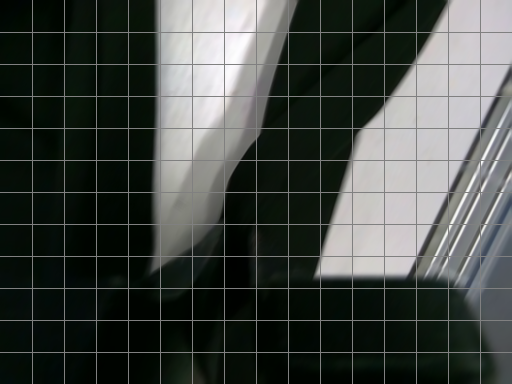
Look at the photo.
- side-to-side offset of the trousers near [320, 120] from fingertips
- From here, 1.8 in to the right.
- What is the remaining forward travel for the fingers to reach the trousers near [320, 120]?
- Close to 2.6 in.
